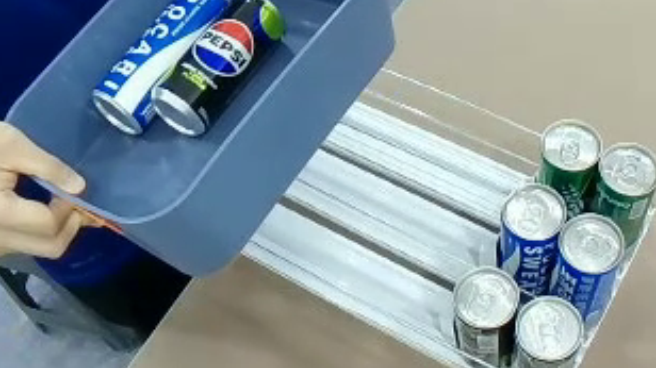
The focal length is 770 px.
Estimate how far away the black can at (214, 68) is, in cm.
59.7
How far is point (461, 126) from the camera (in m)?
0.810
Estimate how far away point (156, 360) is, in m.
0.735
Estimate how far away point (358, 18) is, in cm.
52.7
